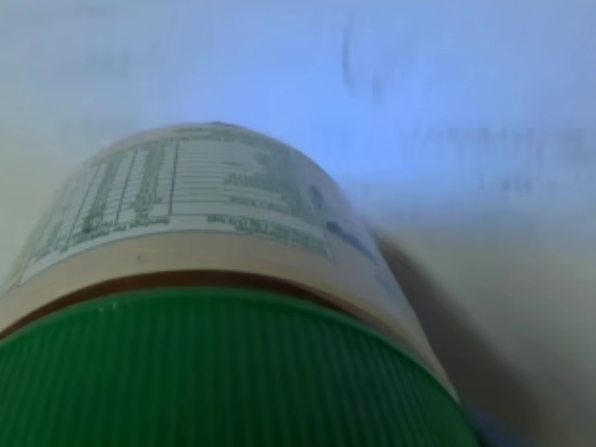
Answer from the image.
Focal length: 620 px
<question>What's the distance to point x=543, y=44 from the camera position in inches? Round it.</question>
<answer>6</answer>
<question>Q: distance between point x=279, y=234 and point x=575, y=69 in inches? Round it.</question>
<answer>4</answer>
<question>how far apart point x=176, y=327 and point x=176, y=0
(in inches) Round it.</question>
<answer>5</answer>
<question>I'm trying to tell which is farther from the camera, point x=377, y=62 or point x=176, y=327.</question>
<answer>point x=377, y=62</answer>
